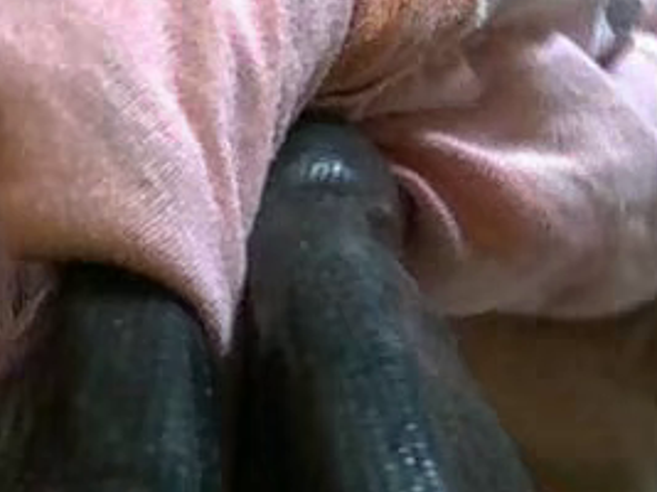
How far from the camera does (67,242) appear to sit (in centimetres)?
6.2

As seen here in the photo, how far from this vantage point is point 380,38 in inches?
3.83

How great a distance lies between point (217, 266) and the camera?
2.52 inches

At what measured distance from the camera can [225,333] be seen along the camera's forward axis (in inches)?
2.49

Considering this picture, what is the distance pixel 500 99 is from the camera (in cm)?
11.9

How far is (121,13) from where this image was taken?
0.071 metres

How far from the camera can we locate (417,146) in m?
0.111

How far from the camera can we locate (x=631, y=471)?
0.305m

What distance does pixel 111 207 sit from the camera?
0.203 ft
